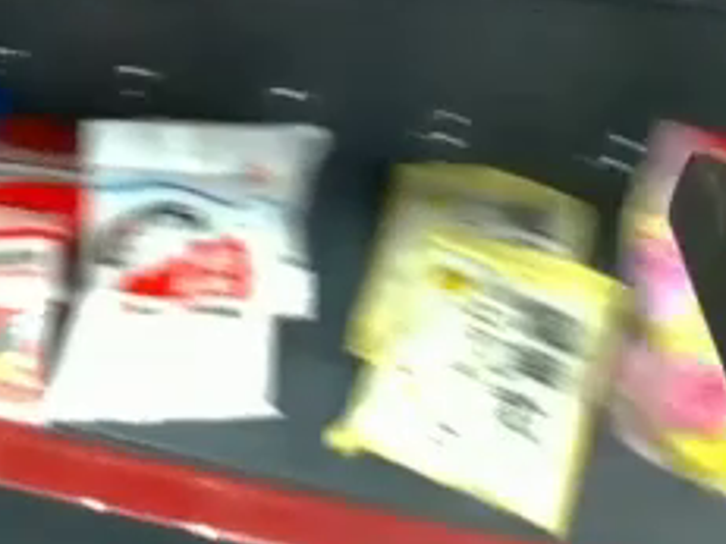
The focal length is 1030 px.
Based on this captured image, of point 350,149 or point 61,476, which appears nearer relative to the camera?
point 61,476

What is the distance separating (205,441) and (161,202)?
0.170 meters

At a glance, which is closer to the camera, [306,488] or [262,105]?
[306,488]

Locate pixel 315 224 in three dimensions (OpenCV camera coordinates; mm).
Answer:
(-36, -34, 770)

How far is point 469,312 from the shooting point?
27.25 inches

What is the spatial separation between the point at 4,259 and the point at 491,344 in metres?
0.322

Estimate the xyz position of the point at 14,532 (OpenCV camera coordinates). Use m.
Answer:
(-0.347, 0.262, 1.000)

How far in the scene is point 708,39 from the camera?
0.718 metres

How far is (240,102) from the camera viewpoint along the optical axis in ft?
2.634

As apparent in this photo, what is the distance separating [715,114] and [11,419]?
0.518m

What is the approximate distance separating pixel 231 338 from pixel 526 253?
0.219m

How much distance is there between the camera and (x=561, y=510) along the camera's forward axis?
0.631 metres

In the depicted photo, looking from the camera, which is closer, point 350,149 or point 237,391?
point 237,391

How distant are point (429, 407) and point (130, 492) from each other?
0.191 metres

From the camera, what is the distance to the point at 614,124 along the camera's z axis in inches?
30.50

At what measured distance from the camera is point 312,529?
0.633m

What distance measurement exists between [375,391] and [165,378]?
130 mm

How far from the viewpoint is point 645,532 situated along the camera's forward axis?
2.076ft

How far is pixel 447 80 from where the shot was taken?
76.3 centimetres

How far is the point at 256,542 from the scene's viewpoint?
641 millimetres

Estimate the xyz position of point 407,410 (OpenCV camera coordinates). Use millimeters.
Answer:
(24, 83, 639)
